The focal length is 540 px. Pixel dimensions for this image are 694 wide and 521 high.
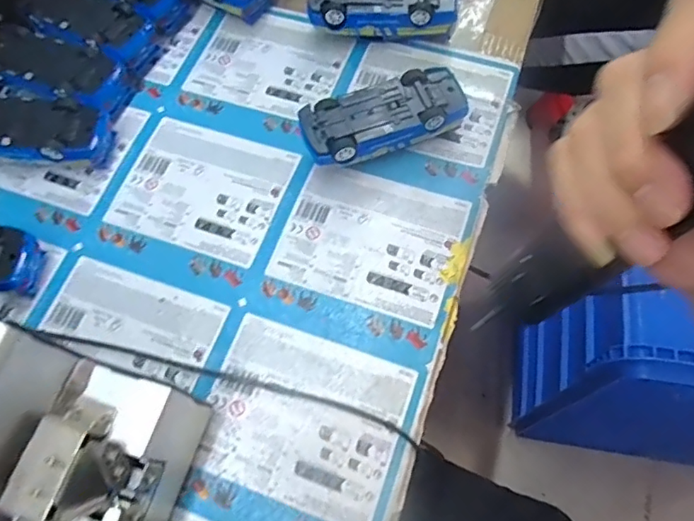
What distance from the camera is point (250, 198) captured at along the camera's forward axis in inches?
17.12

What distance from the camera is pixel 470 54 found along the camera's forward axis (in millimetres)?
486

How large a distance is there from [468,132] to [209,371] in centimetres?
28.2

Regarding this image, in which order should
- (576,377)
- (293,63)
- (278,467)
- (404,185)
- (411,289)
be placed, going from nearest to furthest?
1. (278,467)
2. (411,289)
3. (404,185)
4. (293,63)
5. (576,377)

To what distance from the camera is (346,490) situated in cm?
34.5

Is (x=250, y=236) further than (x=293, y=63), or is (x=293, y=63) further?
(x=293, y=63)

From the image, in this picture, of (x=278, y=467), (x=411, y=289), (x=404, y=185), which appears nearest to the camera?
(x=278, y=467)

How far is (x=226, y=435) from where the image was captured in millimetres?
363

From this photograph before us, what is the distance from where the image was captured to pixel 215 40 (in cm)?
51.0

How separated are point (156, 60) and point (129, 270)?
0.697 ft

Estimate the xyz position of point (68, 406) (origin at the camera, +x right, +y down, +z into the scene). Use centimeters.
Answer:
(-14.9, 7.8, 28.7)

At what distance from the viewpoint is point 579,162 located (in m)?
0.189

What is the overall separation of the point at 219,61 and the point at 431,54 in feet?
0.641

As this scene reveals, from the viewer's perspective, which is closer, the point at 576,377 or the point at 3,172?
the point at 3,172

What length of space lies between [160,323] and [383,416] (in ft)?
0.582

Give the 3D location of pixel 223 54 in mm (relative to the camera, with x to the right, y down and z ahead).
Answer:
(-115, -192, 501)

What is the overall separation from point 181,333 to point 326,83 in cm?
25.0

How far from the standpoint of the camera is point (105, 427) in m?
0.286

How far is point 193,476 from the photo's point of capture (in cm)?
35.4

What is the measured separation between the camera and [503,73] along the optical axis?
474mm

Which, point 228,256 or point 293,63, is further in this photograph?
point 293,63

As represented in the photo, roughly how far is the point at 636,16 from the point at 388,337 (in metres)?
0.955

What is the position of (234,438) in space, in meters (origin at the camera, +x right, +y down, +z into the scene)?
(-0.076, 0.120, 0.362)
